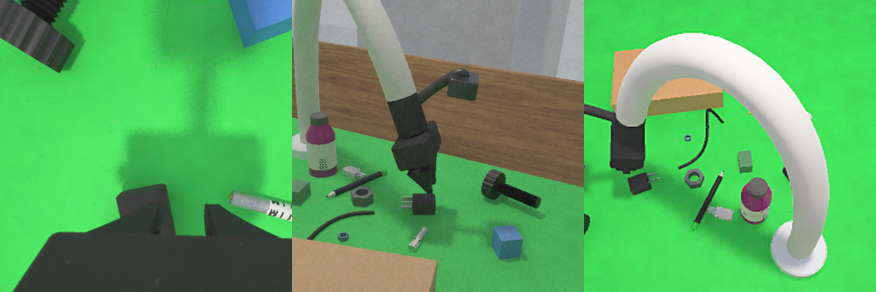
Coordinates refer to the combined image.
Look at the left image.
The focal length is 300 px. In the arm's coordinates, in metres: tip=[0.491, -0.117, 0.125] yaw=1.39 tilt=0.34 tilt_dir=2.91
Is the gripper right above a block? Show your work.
Block: at (266, 18)
Spot straight below the gripper: (182, 190)
Gap right in the image ≈ 0.043 m
Gap up in the image ≈ 0.099 m
Image right, in the arm's axes = (cos(yaw), sin(yaw)) = (cos(1.39), sin(1.39)) = (0.180, 0.984)
Image up, in the arm's axes = (-sin(yaw), cos(yaw)) = (-0.984, 0.180)
Move = gap right × image right + gap up × image up = 0.043 × (0.180, 0.984) + 0.099 × (-0.984, 0.180) = (-0.090, 0.060) m
New position = tip + move = (0.491, -0.117) + (-0.090, 0.060) = (0.401, -0.057) m
Distance to move = √((-0.090)² + 0.060²) = 0.108 m
Lined up (within 0.02 m)? 0.108 ≥ 0.02, so no
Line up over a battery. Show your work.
Battery: at (263, 206)
Spot straight below the gripper: (182, 190)
Gap right in the image ≈ 0.052 m
Gap up in the image ≈ -0.007 m
Image right, in the arm's axes = (cos(yaw), sin(yaw)) = (cos(1.39), sin(1.39)) = (0.180, 0.984)
Image up, in the arm's axes = (-sin(yaw), cos(yaw)) = (-0.984, 0.180)
Move = gap right × image right + gap up × image up = 0.052 × (0.180, 0.984) + (-0.007) × (-0.984, 0.180) = (0.016, 0.050) m
New position = tip + move = (0.491, -0.117) + (0.016, 0.050) = (0.507, -0.067) m
Distance to move = √(0.016² + 0.050²) = 0.052 m
Lined up already (within 0.02 m)? 0.052 ≥ 0.02, so no
